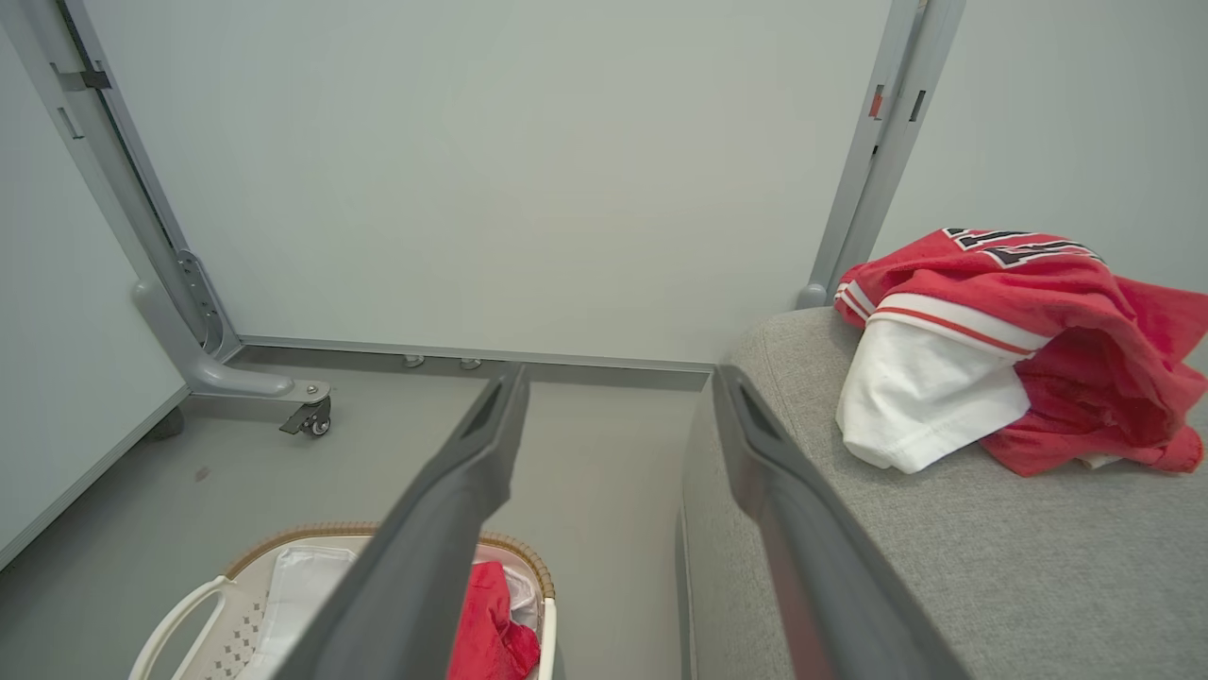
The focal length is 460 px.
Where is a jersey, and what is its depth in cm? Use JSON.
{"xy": [1018, 320], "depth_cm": 22.0}
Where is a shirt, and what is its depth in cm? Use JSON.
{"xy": [486, 622], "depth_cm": 35.8}
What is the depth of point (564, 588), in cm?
53.8
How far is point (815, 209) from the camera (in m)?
0.626
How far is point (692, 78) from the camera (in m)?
0.548
